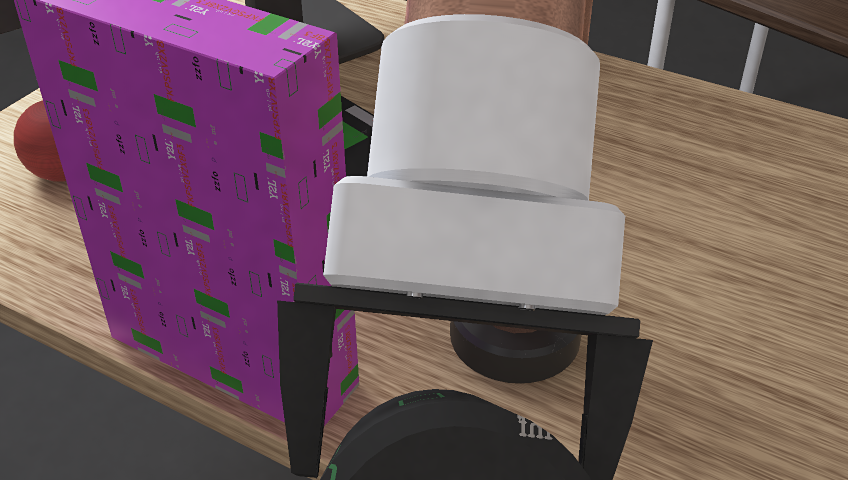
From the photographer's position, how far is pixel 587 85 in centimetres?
30.7

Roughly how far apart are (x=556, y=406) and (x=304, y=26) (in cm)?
33.4

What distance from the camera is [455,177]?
29.0 cm

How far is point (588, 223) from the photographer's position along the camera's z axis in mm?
296

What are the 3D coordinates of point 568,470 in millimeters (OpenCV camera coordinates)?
(37, 59, 255)

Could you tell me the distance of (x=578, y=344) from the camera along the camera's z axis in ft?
2.445

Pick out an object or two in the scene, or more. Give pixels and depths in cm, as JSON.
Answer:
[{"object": "box", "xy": [198, 176], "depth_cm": 59.2}]

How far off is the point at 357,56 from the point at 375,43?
1.05 inches

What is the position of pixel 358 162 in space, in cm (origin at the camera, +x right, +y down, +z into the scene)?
(-5.9, -7.0, 89.5)

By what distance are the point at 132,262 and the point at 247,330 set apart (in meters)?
0.100

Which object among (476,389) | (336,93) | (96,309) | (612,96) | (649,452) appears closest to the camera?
(336,93)

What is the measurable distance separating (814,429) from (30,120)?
0.694m

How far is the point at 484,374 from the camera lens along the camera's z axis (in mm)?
734

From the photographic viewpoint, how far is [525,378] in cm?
72.6

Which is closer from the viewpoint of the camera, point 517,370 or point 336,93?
point 336,93

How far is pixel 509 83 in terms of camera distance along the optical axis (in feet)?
0.953

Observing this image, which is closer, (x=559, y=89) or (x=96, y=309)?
(x=559, y=89)

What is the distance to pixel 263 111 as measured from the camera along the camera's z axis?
0.528m
